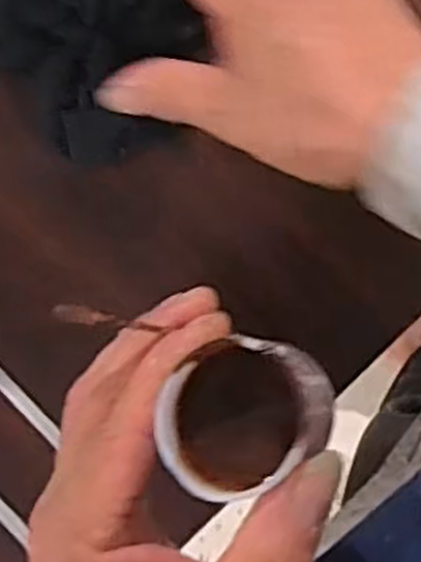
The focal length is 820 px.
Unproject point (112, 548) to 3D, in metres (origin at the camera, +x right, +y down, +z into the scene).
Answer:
(-0.029, 0.081, 0.268)

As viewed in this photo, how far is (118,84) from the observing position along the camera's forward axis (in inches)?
12.84

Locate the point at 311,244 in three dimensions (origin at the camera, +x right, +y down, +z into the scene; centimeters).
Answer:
(5.3, -1.9, 42.6)

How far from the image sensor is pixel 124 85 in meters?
0.325

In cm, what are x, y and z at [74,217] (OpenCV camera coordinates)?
(-7.1, -3.4, 43.5)

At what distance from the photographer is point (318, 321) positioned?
0.429m

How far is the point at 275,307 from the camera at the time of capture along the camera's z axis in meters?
0.431

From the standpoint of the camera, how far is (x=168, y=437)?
265 millimetres

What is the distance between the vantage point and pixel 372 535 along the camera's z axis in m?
0.349

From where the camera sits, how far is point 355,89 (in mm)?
269

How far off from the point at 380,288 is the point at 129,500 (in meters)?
0.205

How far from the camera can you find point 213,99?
0.300 m

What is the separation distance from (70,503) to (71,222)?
192 mm

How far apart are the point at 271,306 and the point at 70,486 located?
17.9 cm

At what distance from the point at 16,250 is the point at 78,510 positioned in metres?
0.204

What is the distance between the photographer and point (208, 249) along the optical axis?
427mm
